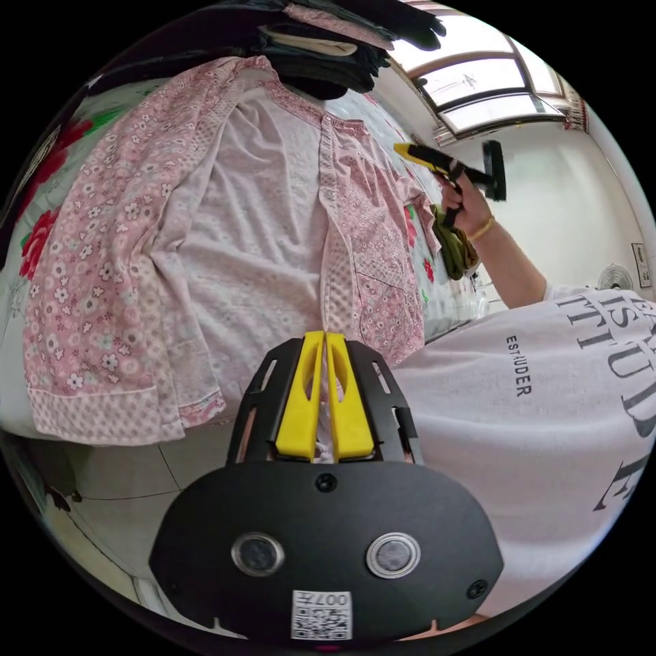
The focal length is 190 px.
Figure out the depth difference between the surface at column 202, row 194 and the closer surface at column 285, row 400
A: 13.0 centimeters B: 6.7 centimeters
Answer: B
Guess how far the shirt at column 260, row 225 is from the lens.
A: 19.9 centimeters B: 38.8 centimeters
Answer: A
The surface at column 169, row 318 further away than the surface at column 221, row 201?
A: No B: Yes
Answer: A
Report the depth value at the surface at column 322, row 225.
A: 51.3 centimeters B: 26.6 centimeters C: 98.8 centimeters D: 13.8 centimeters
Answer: B
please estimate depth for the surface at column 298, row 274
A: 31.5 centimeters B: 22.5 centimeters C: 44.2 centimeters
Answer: B
